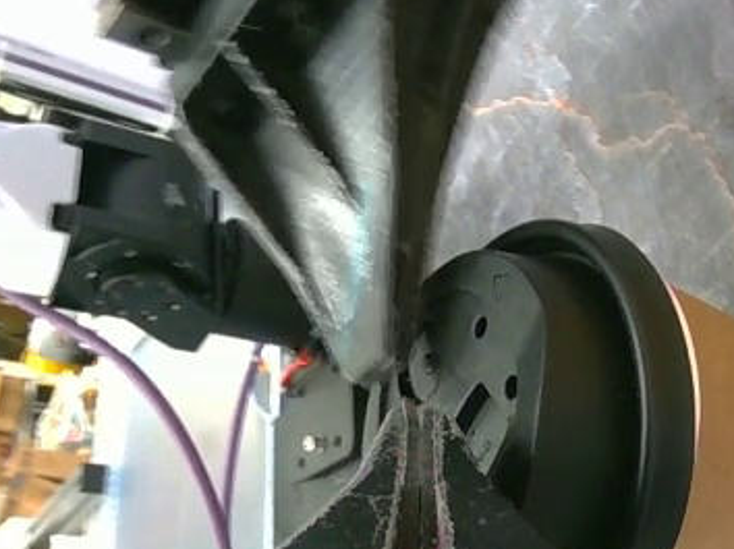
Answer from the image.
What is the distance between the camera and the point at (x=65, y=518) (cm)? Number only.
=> 86.5
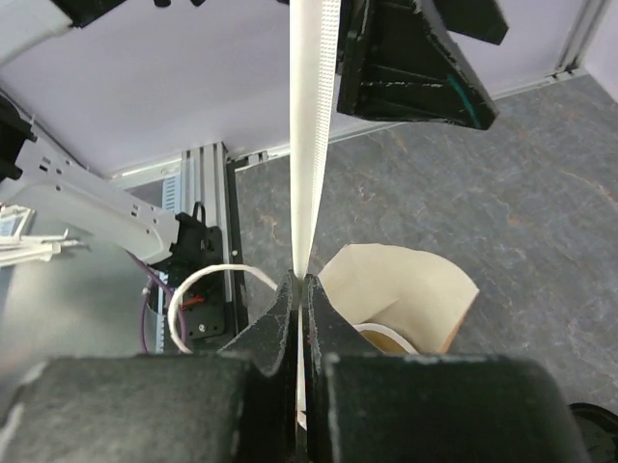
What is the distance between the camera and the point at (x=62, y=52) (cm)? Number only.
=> 59.3
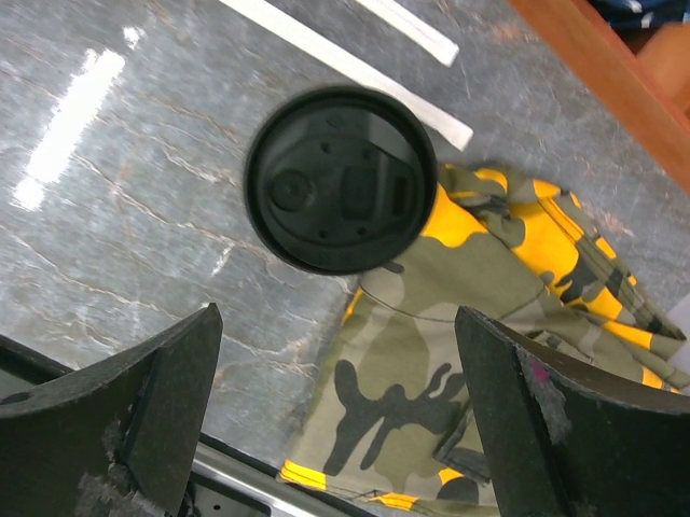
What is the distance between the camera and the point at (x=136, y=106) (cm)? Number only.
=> 25.6
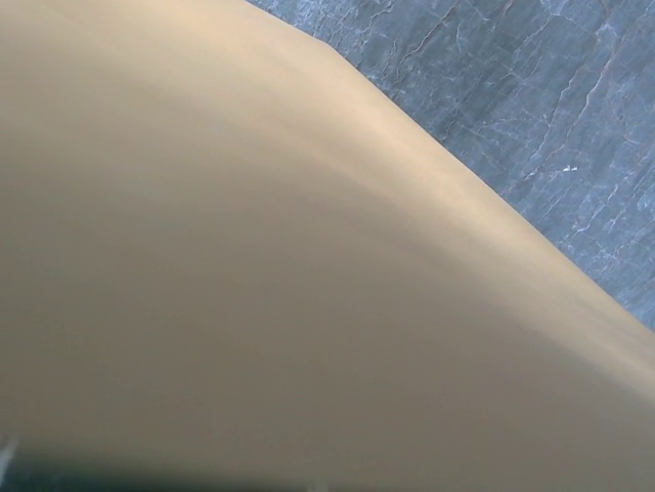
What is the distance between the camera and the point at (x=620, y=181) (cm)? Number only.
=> 33.2
